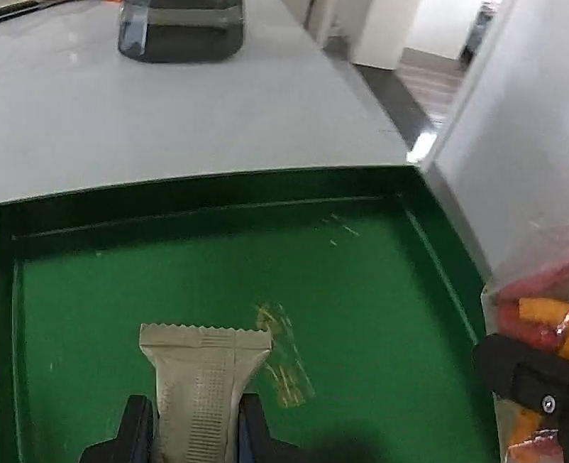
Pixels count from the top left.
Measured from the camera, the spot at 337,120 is 0.407m away.
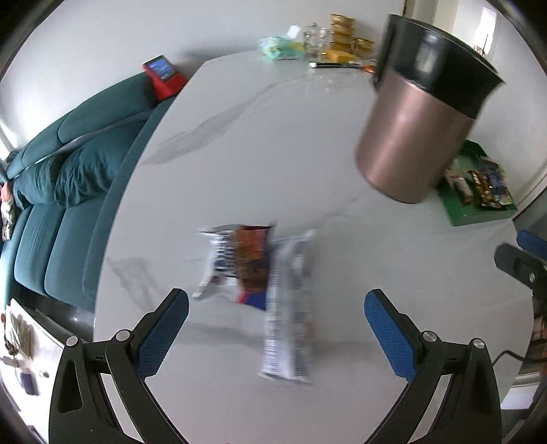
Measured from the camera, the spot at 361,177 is 0.286m away.
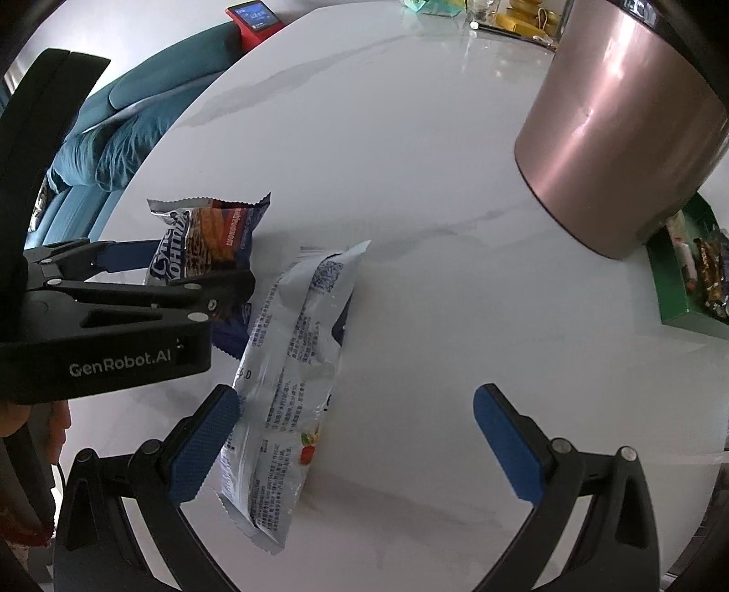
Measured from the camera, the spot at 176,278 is 0.117m away.
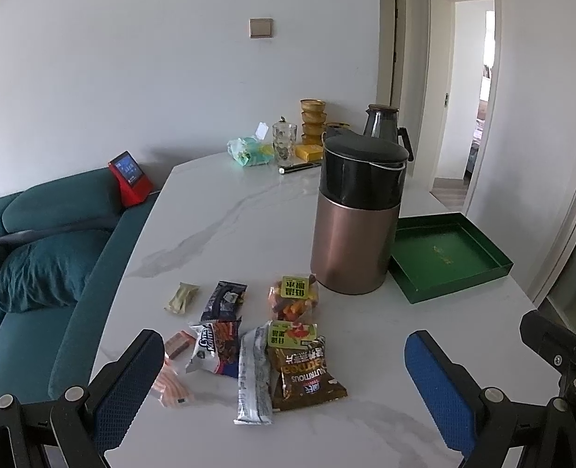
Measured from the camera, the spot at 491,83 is 1.260m away.
